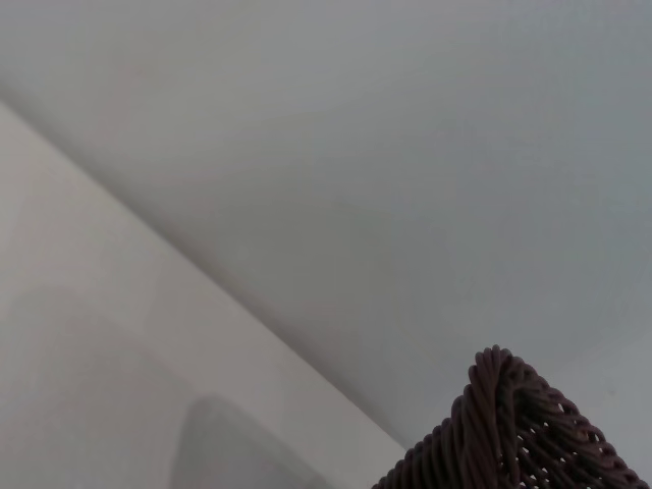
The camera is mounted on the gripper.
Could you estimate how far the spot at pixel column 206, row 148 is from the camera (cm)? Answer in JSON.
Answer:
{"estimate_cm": 35.2}
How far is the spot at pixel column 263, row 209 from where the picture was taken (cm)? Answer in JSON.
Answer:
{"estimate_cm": 37.7}
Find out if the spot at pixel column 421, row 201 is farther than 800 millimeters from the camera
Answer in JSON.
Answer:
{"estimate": false}
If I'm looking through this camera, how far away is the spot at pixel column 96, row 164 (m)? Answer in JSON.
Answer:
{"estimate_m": 0.344}
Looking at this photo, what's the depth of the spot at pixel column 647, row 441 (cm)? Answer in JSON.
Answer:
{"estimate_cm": 54.2}
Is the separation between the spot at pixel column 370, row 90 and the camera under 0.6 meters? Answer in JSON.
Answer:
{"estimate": true}
